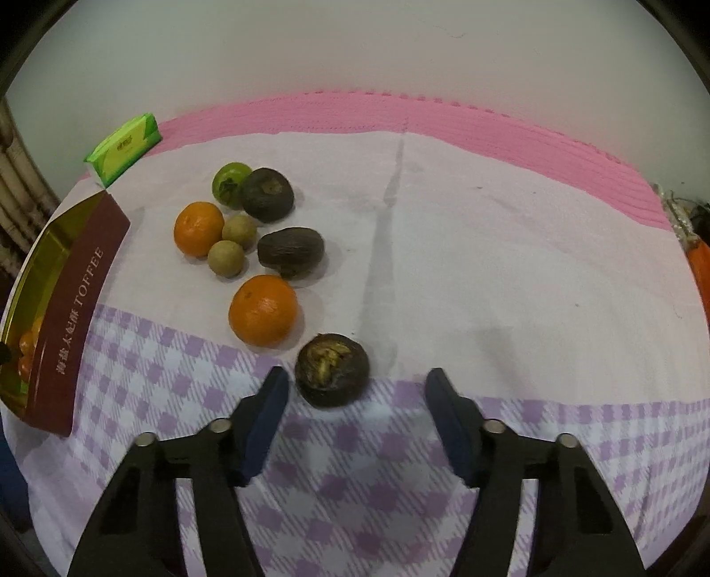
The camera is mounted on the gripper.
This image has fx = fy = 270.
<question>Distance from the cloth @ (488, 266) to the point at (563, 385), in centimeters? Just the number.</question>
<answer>9.3</answer>
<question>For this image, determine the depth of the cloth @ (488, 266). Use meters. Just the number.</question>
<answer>0.166</answer>
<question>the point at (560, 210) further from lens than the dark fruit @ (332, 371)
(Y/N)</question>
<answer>Y</answer>
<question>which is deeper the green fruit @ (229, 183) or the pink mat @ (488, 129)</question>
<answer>pink mat</answer>
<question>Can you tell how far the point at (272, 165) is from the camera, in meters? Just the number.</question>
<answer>0.232</answer>
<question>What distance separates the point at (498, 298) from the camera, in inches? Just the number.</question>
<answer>6.1</answer>
